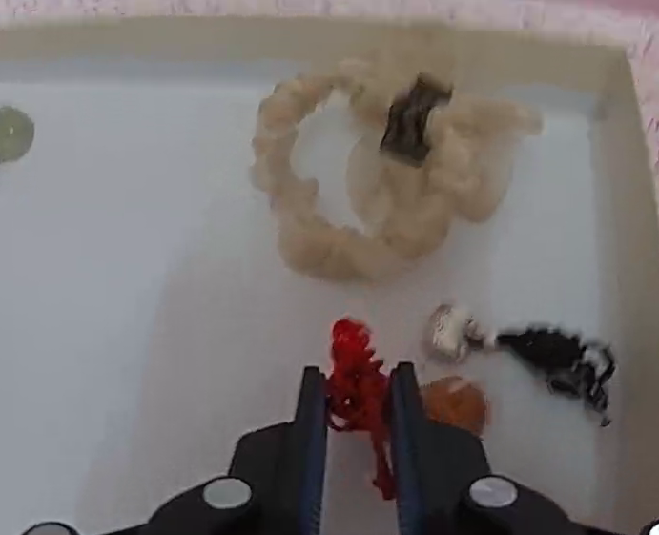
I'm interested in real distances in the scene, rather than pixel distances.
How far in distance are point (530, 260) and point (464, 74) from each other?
2.45 inches

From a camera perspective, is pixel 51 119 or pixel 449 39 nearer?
pixel 449 39

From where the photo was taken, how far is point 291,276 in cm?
17.1

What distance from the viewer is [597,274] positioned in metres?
0.158

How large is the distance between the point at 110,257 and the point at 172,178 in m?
0.036

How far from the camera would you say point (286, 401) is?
15.0cm

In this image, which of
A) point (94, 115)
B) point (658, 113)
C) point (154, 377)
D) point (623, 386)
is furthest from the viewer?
point (94, 115)

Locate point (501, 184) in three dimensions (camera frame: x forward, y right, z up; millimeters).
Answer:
(173, 52, 25)

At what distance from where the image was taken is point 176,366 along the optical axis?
0.520 feet

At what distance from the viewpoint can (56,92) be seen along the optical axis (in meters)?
0.238

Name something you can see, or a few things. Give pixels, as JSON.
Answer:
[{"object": "red knotted cord", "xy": [357, 375]}]

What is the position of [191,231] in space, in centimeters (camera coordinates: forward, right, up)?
(18.4, -4.4, 1.1)

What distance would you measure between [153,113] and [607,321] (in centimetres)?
18.0

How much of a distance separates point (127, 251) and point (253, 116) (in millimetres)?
68

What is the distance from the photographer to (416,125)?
0.551 ft

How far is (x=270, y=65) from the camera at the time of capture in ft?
0.691

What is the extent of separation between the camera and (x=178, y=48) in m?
0.216

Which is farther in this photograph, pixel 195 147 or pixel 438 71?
pixel 195 147
